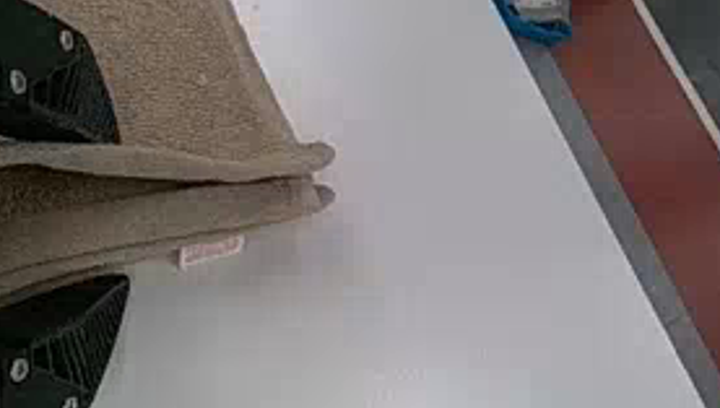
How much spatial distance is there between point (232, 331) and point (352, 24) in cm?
18.7

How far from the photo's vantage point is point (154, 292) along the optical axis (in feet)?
0.654

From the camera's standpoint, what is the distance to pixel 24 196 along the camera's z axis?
17.9 cm

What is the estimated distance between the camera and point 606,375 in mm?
307

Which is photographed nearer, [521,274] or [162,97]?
[162,97]

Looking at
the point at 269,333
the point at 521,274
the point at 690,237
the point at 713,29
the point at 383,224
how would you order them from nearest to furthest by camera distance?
the point at 269,333, the point at 383,224, the point at 521,274, the point at 690,237, the point at 713,29

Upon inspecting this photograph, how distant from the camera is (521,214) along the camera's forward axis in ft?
1.067

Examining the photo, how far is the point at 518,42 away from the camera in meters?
2.050

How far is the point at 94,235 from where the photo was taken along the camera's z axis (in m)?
0.180

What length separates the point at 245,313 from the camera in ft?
0.704

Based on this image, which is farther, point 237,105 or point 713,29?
point 713,29

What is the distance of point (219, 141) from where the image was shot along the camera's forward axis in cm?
23.3

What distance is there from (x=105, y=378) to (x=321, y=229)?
107mm

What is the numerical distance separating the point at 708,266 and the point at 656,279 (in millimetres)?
347

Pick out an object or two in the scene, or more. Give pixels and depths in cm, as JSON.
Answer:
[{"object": "small label", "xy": [211, 253], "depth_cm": 21.6}]

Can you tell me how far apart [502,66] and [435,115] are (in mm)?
85

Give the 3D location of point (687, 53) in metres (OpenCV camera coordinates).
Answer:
(1.545, -0.713, 2.797)

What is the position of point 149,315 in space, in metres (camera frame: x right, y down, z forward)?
(-0.075, 0.040, 0.195)
